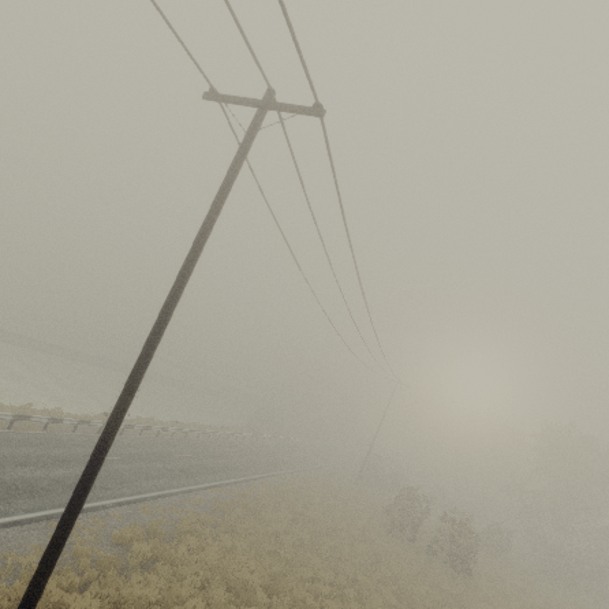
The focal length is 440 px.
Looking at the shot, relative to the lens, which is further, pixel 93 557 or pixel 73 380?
pixel 73 380

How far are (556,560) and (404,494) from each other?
1572cm

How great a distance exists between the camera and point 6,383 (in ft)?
108

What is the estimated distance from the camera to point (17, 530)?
12.3 metres

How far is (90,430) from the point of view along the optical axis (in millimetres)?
25910

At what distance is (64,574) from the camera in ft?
35.3

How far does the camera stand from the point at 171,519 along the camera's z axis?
682 inches

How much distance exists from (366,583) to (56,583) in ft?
40.4

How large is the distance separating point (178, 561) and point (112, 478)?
258 inches

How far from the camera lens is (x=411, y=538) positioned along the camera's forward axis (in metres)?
30.4

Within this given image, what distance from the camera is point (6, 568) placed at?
10.5 m

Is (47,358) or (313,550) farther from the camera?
(47,358)

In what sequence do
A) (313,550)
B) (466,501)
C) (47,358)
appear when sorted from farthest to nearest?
(466,501) → (47,358) → (313,550)

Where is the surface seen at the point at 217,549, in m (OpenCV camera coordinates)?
(-3.24, 9.28, 15.82)

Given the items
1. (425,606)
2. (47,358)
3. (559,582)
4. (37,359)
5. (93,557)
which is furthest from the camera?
(47,358)

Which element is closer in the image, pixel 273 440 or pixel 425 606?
pixel 425 606

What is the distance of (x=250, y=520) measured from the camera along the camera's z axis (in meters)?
20.5
